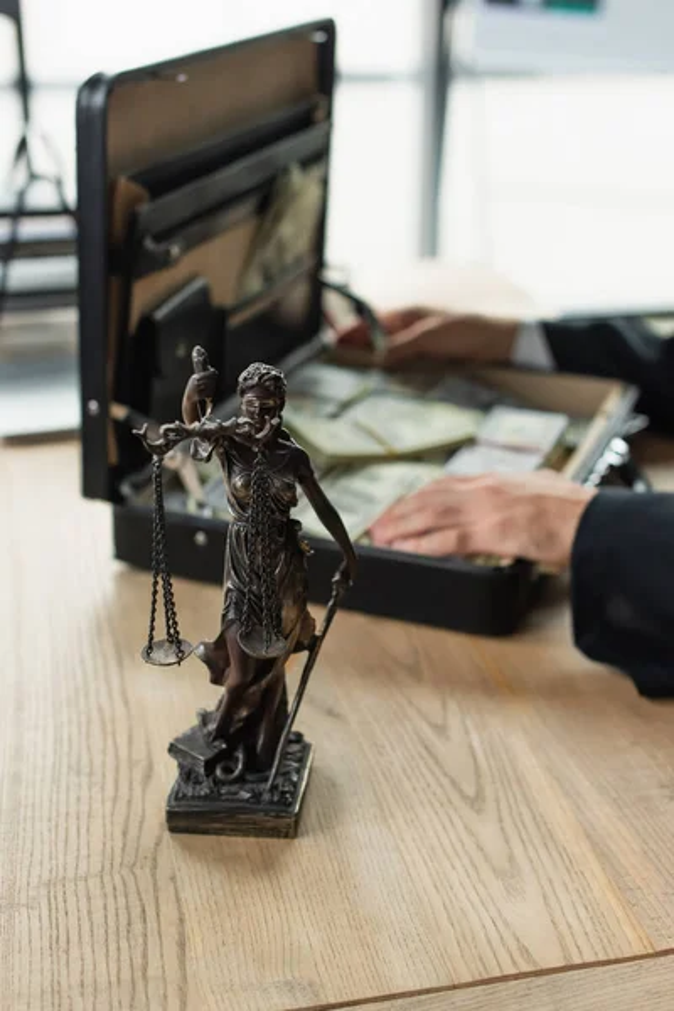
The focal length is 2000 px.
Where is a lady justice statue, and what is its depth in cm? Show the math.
Position in the image: (253, 612)
Edge pixels: (246, 831), (256, 363)
Size in the image = sqrt((256 - 246)^2 + (831 - 363)^2) = 468 px
True size ≈ 21.0 cm
Distance = focal length * true size / size in the image = 2000 * 21.0 / 468 = 89.7 cm
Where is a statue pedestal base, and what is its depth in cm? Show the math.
Position in the image: (235, 797)
Edge pixels: (174, 787), (304, 794)
Size in the image = sqrt((304 - 174)^2 + (794 - 787)^2) = 130 px
True size ≈ 6.0 cm
Distance = focal length * true size / size in the image = 2000 * 6.0 / 130 = 92.3 cm
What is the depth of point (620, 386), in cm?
134.5
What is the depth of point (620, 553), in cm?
106.1
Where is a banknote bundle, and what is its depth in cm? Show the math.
Position in the image: (381, 428)
Edge pixels: (292, 433), (479, 422)
Size in the image = sqrt((479 - 292)^2 + (433 - 422)^2) = 187 px
True size ≈ 12.0 cm
Distance = focal length * true size / size in the image = 2000 * 12.0 / 187 = 128.3 cm
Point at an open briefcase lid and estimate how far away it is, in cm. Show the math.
Position in the image: (196, 226)
Edge pixels: (101, 496), (263, 37)
Size in the image = sqrt((263 - 101)^2 + (496 - 37)^2) = 487 px
True size ≈ 28.3 cm
Distance = focal length * true size / size in the image = 2000 * 28.3 / 487 = 116.2 cm
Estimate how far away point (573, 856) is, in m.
0.922
